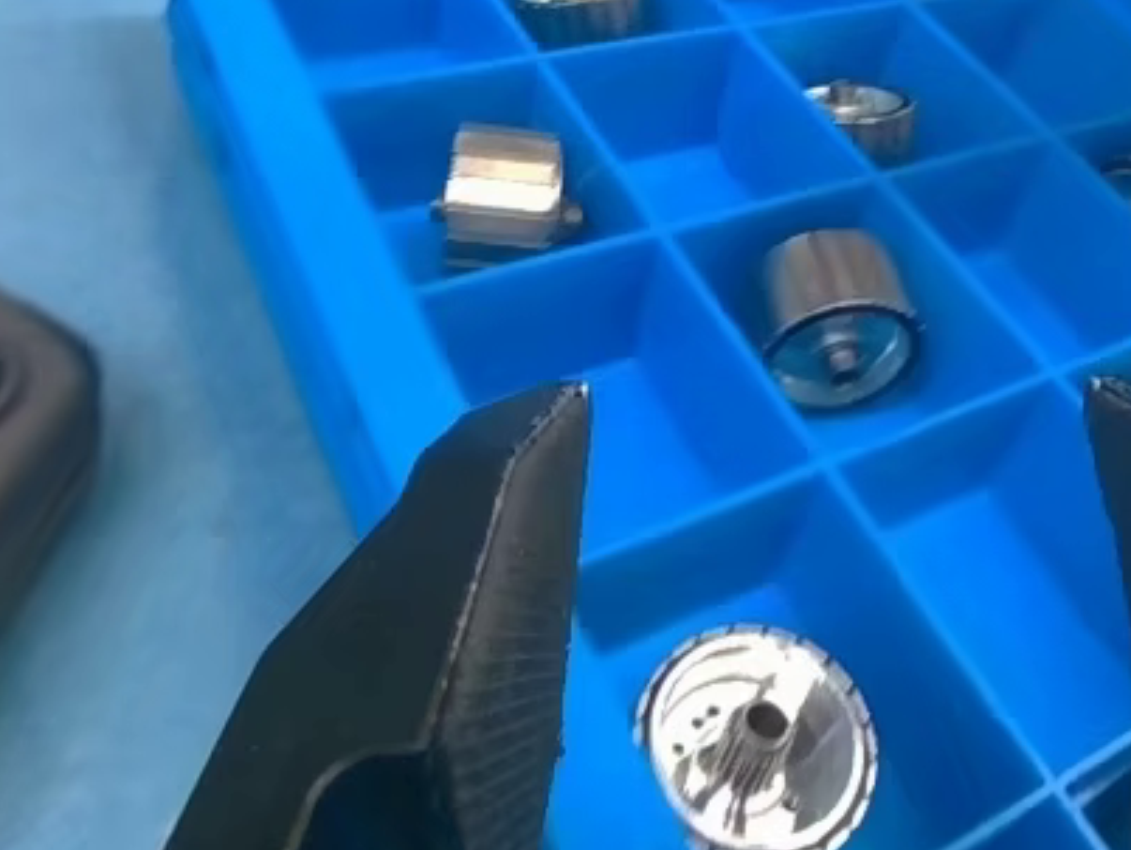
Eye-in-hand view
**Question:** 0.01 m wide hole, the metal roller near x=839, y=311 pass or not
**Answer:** Nope.

